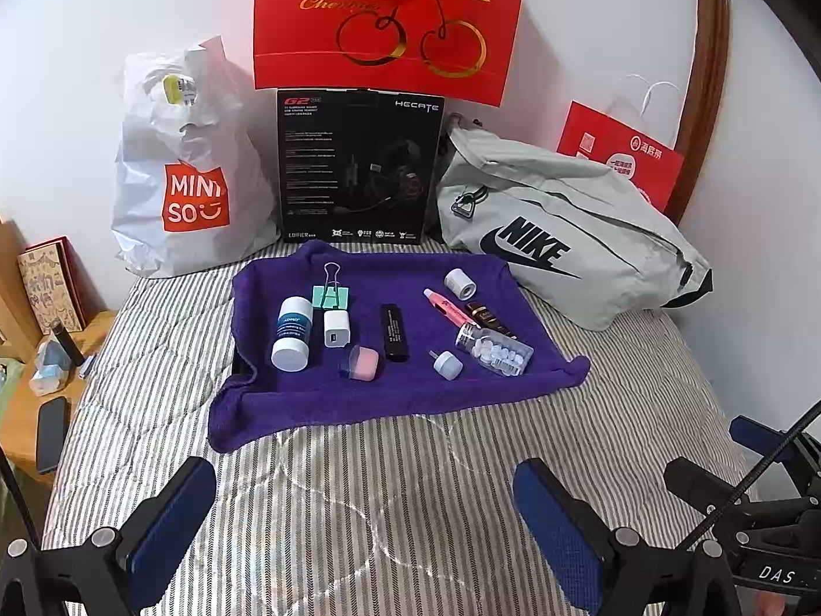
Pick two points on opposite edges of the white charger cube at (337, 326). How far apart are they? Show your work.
Actual size ~ 4.0 cm
Edges: (337, 310), (337, 347)
Apparent size = 347 - 310 = 37 px
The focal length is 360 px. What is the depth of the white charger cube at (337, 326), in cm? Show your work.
Distance from the camera = focal length * actual size / apparent size = 360 * 4.0 / 37 = 38.9 cm
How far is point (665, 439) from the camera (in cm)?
31.8
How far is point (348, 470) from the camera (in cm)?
29.4
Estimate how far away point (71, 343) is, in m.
0.516
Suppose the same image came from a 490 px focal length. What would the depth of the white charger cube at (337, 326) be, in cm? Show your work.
Distance from the camera = focal length * actual size / apparent size = 490 * 4.0 / 37 = 53.0 cm
